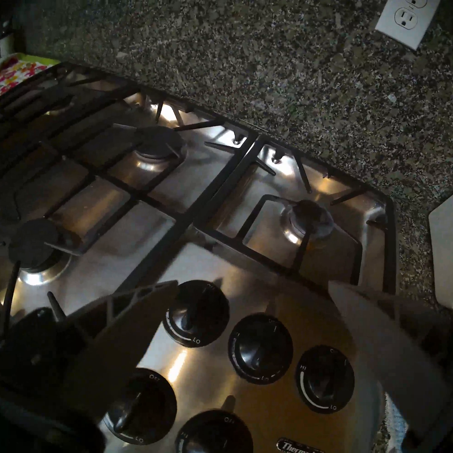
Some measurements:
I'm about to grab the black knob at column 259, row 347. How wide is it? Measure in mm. About 66 mm.
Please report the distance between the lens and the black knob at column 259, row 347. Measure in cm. About 20.5 cm.
